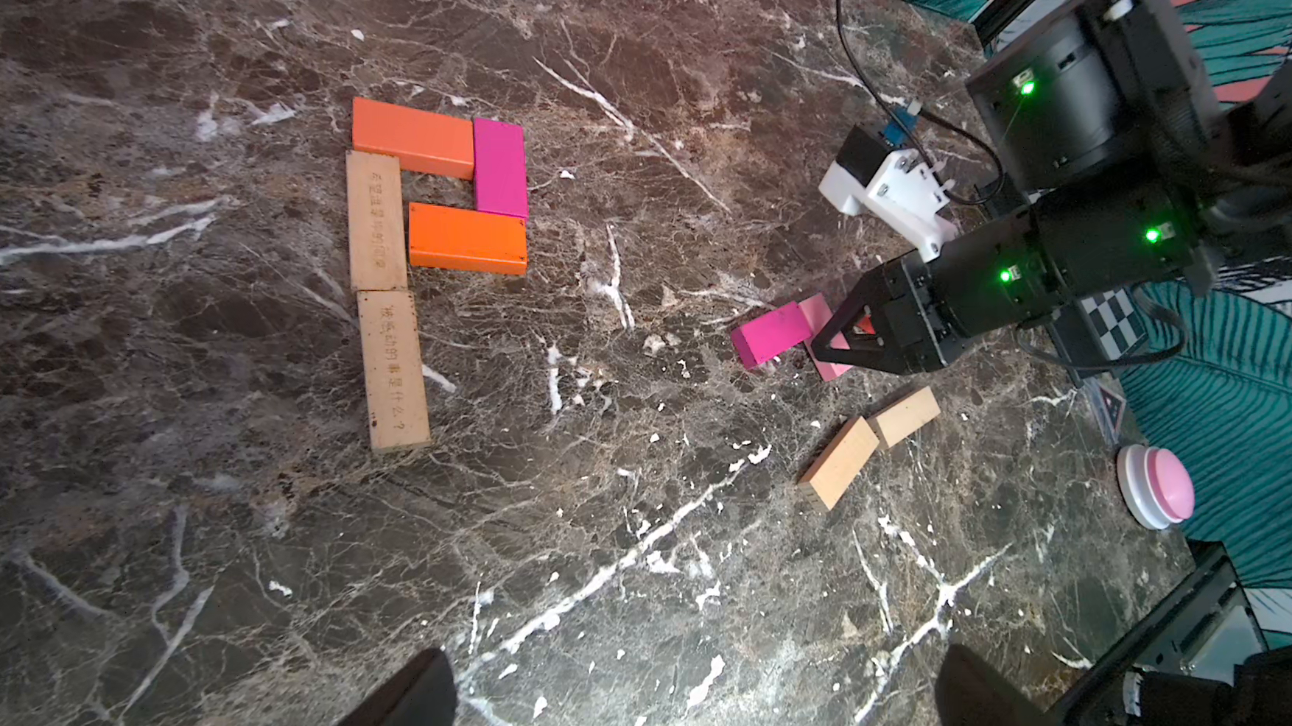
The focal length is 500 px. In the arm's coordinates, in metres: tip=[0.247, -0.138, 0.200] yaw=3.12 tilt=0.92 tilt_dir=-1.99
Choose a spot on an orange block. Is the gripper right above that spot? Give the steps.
Orange block: at (430, 139)
Going straight down, the gripper lands at: (524, 620)
Gap right in the picture ~ -0.081 m
Gap up in the picture ~ 0.239 m
Picture right, in the arm's axes = (cos(yaw), sin(yaw)) = (cos(3.12), sin(3.12)) = (-1.000, 0.022)
Picture up, in the arm's axes = (-sin(yaw), cos(yaw)) = (-0.022, -1.000)
Move = gap right * picture right + gap up * picture up = -0.081 * (-1.000, 0.022) + 0.239 * (-0.022, -1.000) = (0.076, -0.241) m
New position = tip + move = (0.247, -0.138) + (0.076, -0.241) = (0.323, -0.379) m
Length of the move = sqrt(0.076**2 + (-0.241)**2) = 0.253 m
Lined up (within 0.02 m)? 0.253 >= 0.02, so no
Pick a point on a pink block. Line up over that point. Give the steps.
Pink block: at (773, 333)
Going straight down, the gripper lands at: (524, 620)
Gap right in the picture ~ 0.152 m
Gap up in the picture ~ 0.176 m
Picture right, in the arm's axes = (cos(yaw), sin(yaw)) = (cos(3.12), sin(3.12)) = (-1.000, 0.022)
Picture up, in the arm's axes = (-sin(yaw), cos(yaw)) = (-0.022, -1.000)
Move = gap right * picture right + gap up * picture up = 0.152 * (-1.000, 0.022) + 0.176 * (-0.022, -1.000) = (-0.156, -0.173) m
New position = tip + move = (0.247, -0.138) + (-0.156, -0.173) = (0.091, -0.311) m
Length of the move = sqrt((-0.156)**2 + (-0.173)**2) = 0.233 m
Already lined up (within 0.02 m)? 0.233 >= 0.02, so no
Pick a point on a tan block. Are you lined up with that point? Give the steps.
Tan block: at (852, 446)
Going straight down, the gripper lands at: (524, 620)
Gap right in the picture ~ 0.219 m
Gap up in the picture ~ 0.106 m
Picture right, in the arm's axes = (cos(yaw), sin(yaw)) = (cos(3.12), sin(3.12)) = (-1.000, 0.022)
Picture up, in the arm's axes = (-sin(yaw), cos(yaw)) = (-0.022, -1.000)
Move = gap right * picture right + gap up * picture up = 0.219 * (-1.000, 0.022) + 0.106 * (-0.022, -1.000) = (-0.221, -0.101) m
New position = tip + move = (0.247, -0.138) + (-0.221, -0.101) = (0.026, -0.239) m
Length of the move = sqrt((-0.221)**2 + (-0.101)**2) = 0.243 m
Lined up (within 0.02 m)? 0.243 >= 0.02, so no
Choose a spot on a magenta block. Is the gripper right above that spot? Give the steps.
Magenta block: at (499, 139)
Going straight down, the gripper lands at: (524, 620)
Gap right in the picture ~ -0.046 m
Gap up in the picture ~ 0.254 m
Picture right, in the arm's axes = (cos(yaw), sin(yaw)) = (cos(3.12), sin(3.12)) = (-1.000, 0.022)
Picture up, in the arm's axes = (-sin(yaw), cos(yaw)) = (-0.022, -1.000)
Move = gap right * picture right + gap up * picture up = -0.046 * (-1.000, 0.022) + 0.254 * (-0.022, -1.000) = (0.040, -0.255) m
New position = tip + move = (0.247, -0.138) + (0.040, -0.255) = (0.287, -0.393) m
Length of the move = sqrt(0.040**2 + (-0.255)**2) = 0.258 m
Lined up (within 0.02 m)? 0.258 >= 0.02, so no
